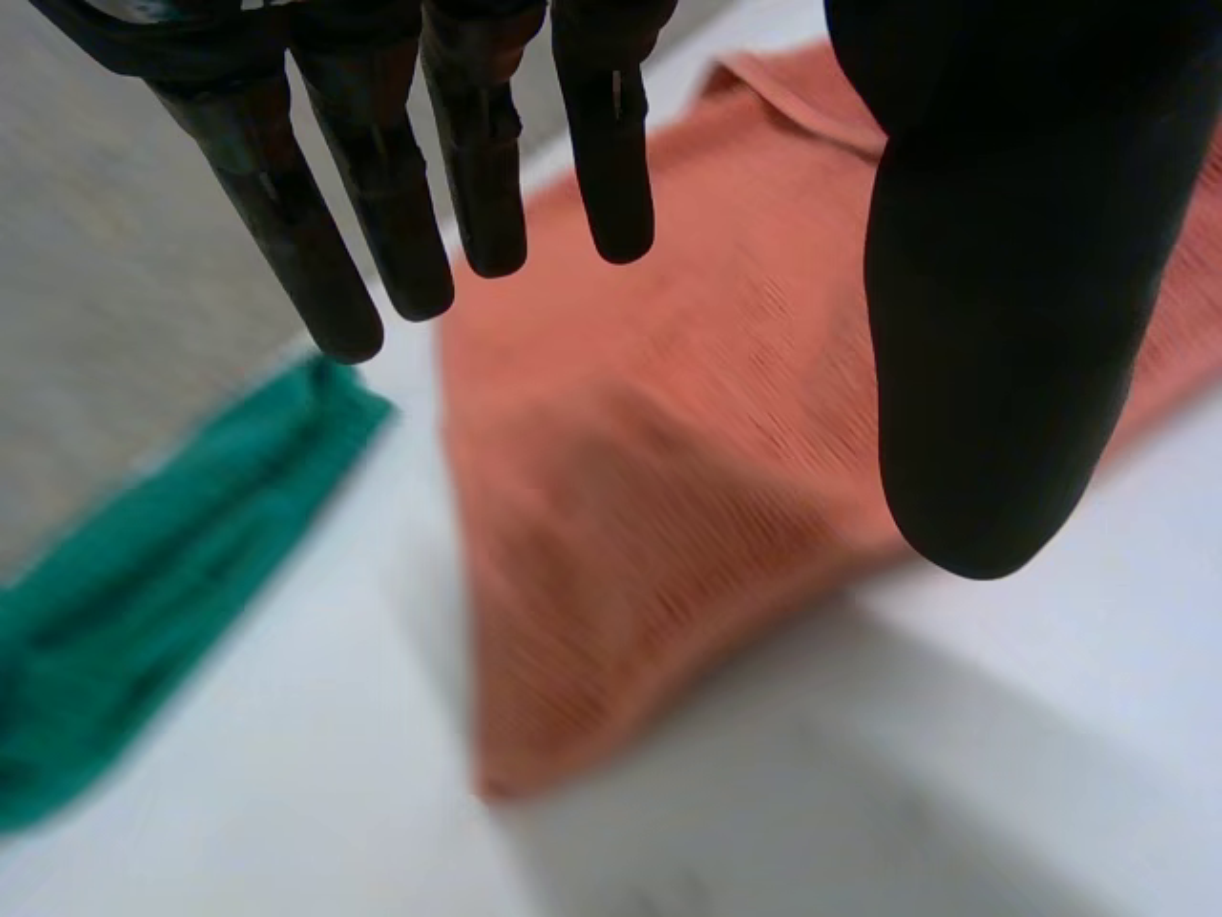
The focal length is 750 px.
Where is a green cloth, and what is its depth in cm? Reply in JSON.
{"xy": [134, 593], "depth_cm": 27.0}
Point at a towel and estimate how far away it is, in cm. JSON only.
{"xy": [650, 440], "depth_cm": 22.7}
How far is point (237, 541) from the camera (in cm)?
28.9
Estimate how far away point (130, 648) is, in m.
0.27
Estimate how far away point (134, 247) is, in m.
0.54
